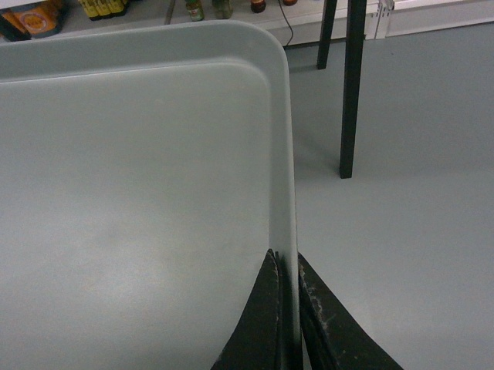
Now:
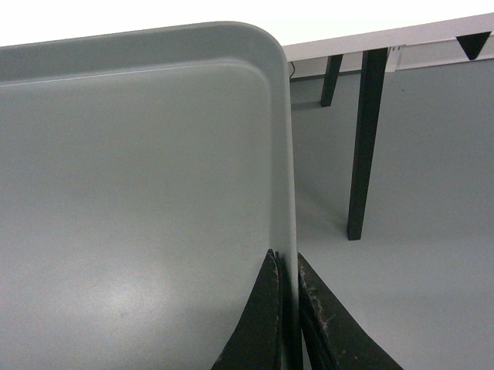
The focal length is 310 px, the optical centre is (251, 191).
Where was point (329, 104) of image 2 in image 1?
[324, 67]
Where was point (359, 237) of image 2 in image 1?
[350, 175]
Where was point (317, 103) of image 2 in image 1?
[314, 66]
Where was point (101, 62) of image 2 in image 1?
out of view
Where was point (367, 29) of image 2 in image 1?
out of view
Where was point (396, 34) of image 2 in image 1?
out of view
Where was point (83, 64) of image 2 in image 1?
out of view
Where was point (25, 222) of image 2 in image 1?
out of view
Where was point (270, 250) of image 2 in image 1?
on the gripper
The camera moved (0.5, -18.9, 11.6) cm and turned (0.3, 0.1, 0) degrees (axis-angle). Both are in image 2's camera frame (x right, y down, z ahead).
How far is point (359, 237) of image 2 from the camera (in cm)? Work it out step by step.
Same point in image 1: (350, 175)
Lens distortion: small
Corrected for the turn = (350, 175) rotated by (-0.3, -0.1, 0) degrees = (349, 177)
Disparity in y = 177 - 237 = -60 px
Pixels from centre = 177 - 191 = -14 px
Depth = (focal length · move down - pixels from centre · move ahead) / disparity = (310 · (-18.9) - (-14) · 11.6) / (-60) = (-5859 - (-162.4)) / (-60) = -5696.6 / (-60) = 94.9 cm
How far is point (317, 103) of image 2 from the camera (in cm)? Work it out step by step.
Same point in image 1: (314, 66)
Lens distortion: small
Corrected for the turn = (314, 66) rotated by (-0.3, -0.1, 0) degrees = (313, 68)
Disparity in y = 68 - 103 = -35 px
Pixels from centre = 68 - 191 = -123 px
Depth = (focal length · move down - pixels from centre · move ahead) / disparity = (310 · (-18.9) - (-123) · 11.6) / (-35) = (-5859 - (-1426.8)) / (-35) = -4432.2 / (-35) = 126.6 cm
